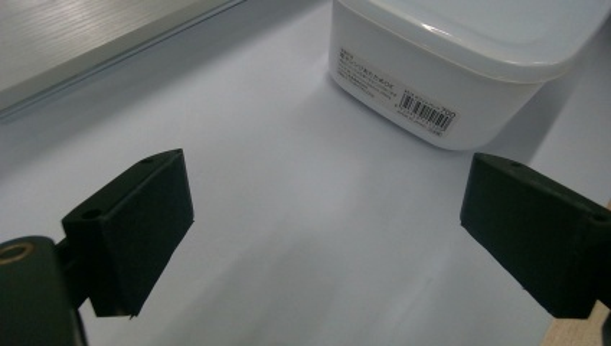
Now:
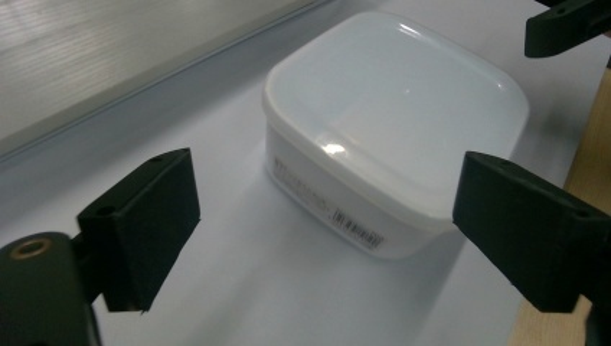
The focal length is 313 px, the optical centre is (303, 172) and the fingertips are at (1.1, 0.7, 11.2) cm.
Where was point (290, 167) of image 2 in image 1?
[356, 55]
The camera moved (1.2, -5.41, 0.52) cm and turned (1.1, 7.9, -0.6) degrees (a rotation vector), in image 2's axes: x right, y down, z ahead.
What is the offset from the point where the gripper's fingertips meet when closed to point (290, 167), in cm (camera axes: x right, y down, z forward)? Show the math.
Match in image 1: (356, 55)
Lens distortion: small
With the camera's turn undone = (356, 55) rotated by (-1.1, -7.9, 0.6) degrees = (313, 64)
Shift in y = 64 - 167 = -103 px
Pixels from centre = 64 - 172 = -108 px
Depth = (focal length * move down - pixels from centre * move ahead) / shift = (313 * (-5.41) - (-108) * 0.52) / (-103) = (-1693.33 - (-56.16)) / (-103) = -1637.17 / (-103) = 15.9 cm
Right of the camera = (x - centre x) * depth / focal length = (290 - 303) * 15.9 / 313 = -0.7 cm
Down from the camera = (y - centre y) * depth / focal length = (167 - 172) * 15.9 / 313 = -0.3 cm
From the fingertips = (right, down, depth) - fingertips = (-0.7, -0.3, 15.9) - (1.1, 0.7, 11.2) = (-1.8, -1.0, 4.7) cm
Would the fingertips close on that exact spot? no
